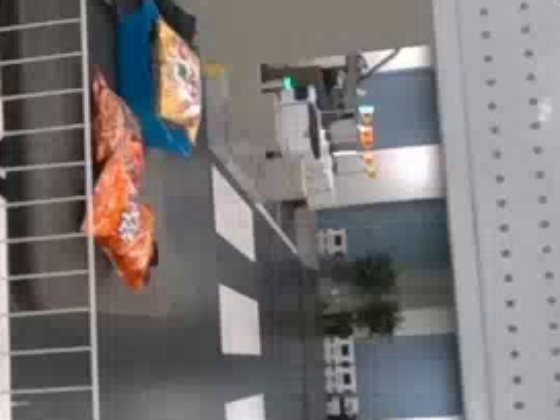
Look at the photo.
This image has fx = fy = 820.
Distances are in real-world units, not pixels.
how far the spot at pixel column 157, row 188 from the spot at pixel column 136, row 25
They're about 37.8 cm apart.
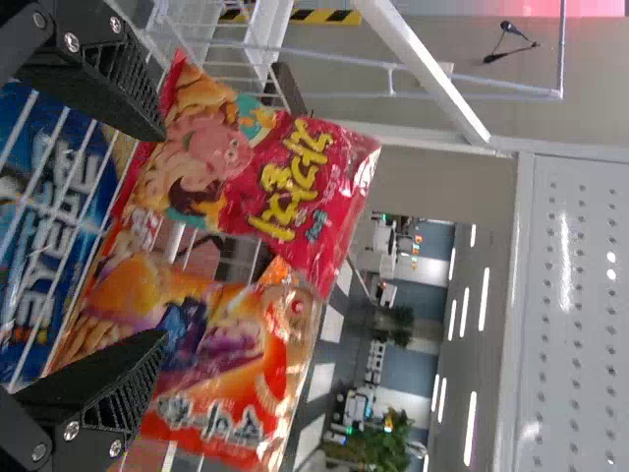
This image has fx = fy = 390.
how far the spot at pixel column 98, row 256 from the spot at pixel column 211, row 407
They're about 15.6 cm apart.
